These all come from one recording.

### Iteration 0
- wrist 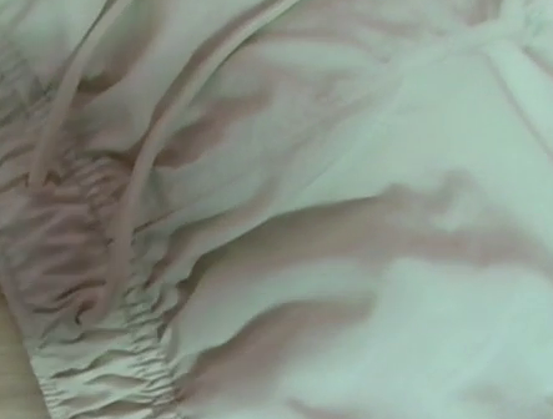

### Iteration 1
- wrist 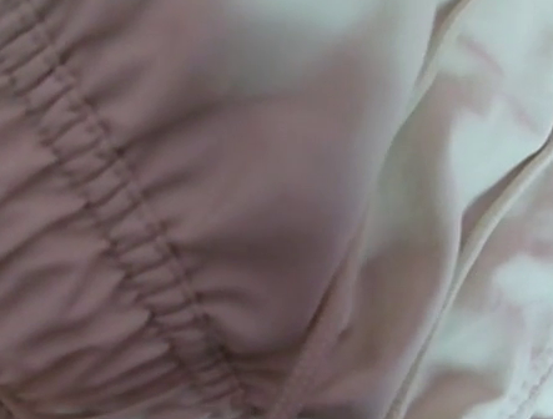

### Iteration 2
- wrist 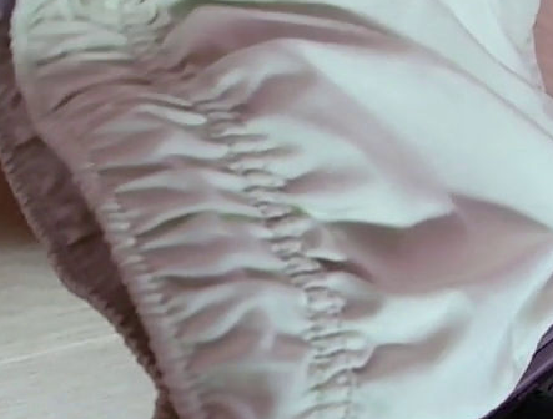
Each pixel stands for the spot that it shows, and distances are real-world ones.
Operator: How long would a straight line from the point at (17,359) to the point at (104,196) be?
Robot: 9.4 cm
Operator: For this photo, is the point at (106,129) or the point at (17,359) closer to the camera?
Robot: The point at (106,129)
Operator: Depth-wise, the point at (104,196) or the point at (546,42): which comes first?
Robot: The point at (104,196)
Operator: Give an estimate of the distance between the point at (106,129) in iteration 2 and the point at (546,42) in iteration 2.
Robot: 45.6 cm
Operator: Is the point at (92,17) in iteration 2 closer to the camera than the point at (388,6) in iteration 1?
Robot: No
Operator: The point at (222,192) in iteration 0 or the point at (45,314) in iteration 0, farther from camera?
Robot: The point at (222,192) in iteration 0
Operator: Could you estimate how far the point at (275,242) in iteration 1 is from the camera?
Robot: 10.4 cm
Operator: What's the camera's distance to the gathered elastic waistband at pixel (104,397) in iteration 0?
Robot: 15.8 cm
